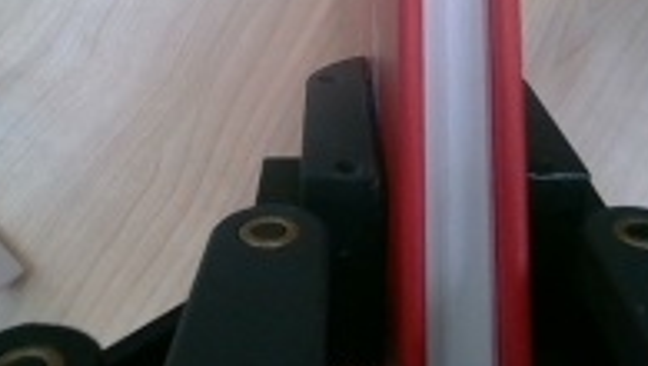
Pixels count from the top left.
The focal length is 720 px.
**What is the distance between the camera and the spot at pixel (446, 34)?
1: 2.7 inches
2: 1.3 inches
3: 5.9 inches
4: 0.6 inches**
1: 2.7 inches

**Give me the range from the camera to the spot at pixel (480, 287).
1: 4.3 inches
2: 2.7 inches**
2: 2.7 inches

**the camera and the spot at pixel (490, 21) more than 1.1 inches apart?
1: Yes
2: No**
1: Yes

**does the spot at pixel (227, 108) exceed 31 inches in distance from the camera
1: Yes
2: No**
2: No

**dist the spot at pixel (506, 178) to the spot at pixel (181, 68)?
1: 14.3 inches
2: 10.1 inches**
2: 10.1 inches

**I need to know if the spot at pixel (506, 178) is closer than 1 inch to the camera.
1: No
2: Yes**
1: No

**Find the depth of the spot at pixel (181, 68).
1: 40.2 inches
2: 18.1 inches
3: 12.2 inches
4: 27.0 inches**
3: 12.2 inches

